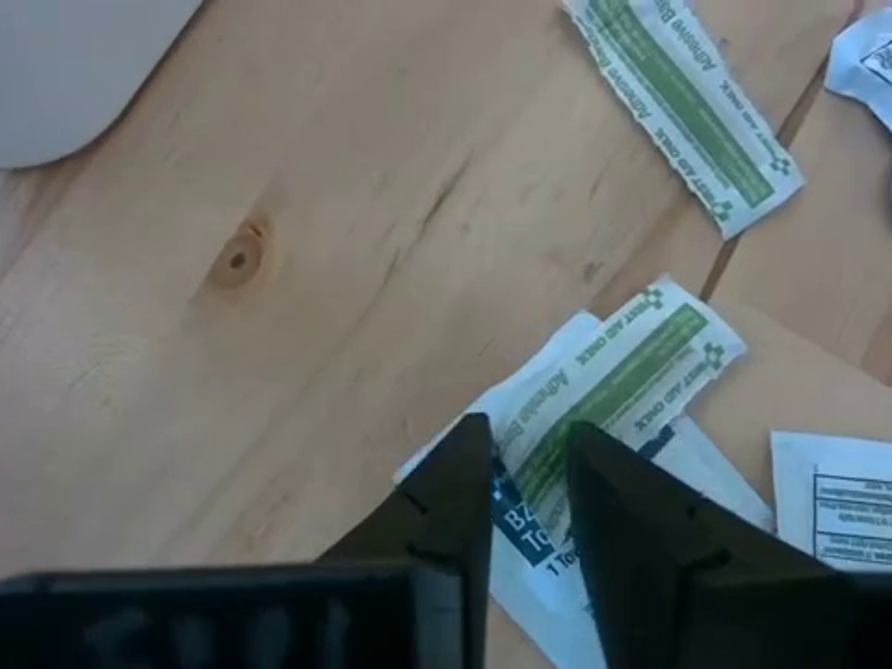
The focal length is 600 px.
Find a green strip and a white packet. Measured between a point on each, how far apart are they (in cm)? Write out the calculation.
Green strip: at (638, 372), depth ≈ 11.6 cm
White packet: at (664, 67), depth ≈ 12.4 cm
Difference in the image plane ≈ 6.3 cm
Depth difference = 12.4 - 11.6 = 0.8 cm
Distance = √(difference in the image plane² + depth difference²) = √(6.3² + 0.8²) = 6.4 cm
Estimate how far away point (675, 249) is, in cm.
12.0
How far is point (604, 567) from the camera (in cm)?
8.3
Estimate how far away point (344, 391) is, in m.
0.114
